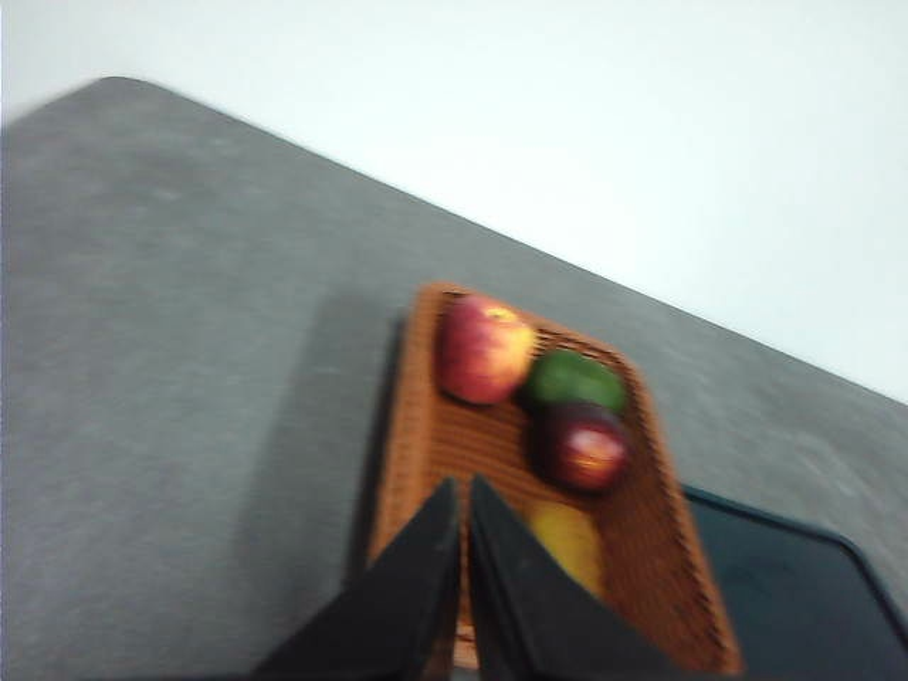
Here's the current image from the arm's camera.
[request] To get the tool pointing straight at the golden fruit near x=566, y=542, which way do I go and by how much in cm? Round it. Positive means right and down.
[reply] (+5, +15)
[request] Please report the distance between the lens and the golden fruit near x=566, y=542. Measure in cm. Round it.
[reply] 34
